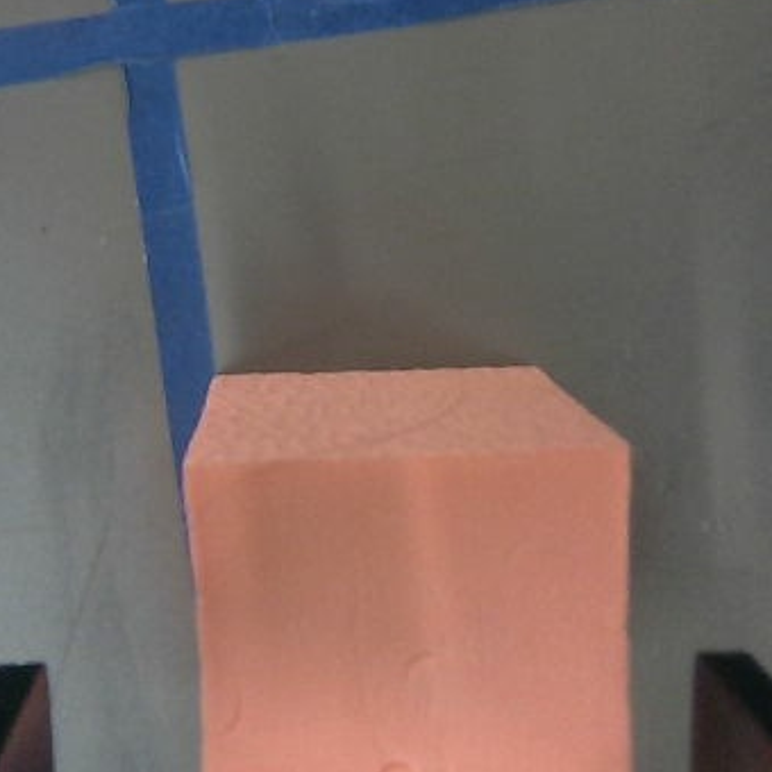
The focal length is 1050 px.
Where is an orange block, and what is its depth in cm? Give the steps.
Position in the image: (409, 536)
Opposite edges: (197, 610), (624, 605)
Apparent size = sqrt((624 - 197)**2 + (610 - 605)**2) = 427 px
Actual size ~ 5.5 cm
Distance from the camera = focal length * actual size / apparent size = 1050 * 5.5 / 427 = 13.5 cm
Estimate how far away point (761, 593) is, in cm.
19.7
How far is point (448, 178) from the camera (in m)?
0.188
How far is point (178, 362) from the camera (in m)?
0.194
